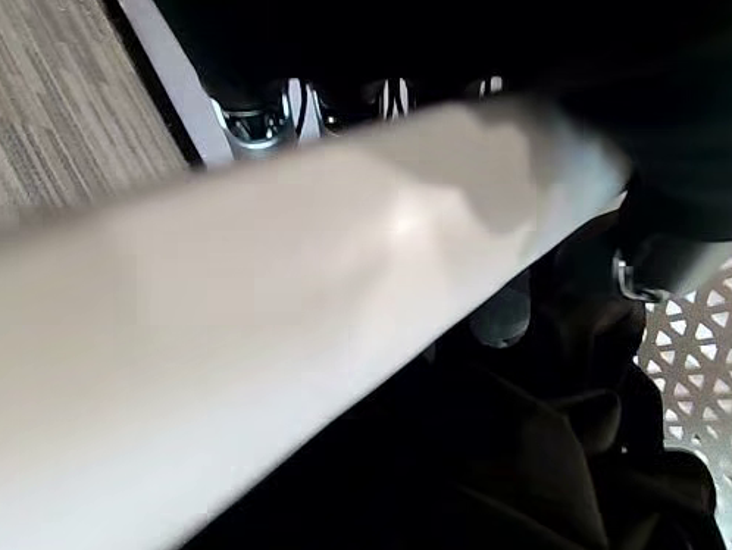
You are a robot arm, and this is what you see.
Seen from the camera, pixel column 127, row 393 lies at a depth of 53 millimeters.
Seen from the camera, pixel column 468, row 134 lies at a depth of 79 millimeters.
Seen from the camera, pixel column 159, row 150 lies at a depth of 1221 millimeters.
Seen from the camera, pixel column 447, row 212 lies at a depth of 77 millimeters.
